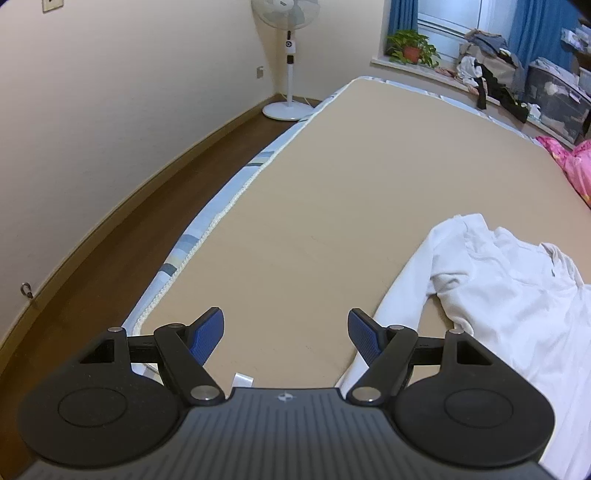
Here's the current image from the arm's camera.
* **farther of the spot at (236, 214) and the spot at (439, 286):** spot at (236, 214)
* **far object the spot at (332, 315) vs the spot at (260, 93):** spot at (260, 93)
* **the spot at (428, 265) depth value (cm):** 35
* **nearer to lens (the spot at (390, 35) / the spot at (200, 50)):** spot at (200, 50)
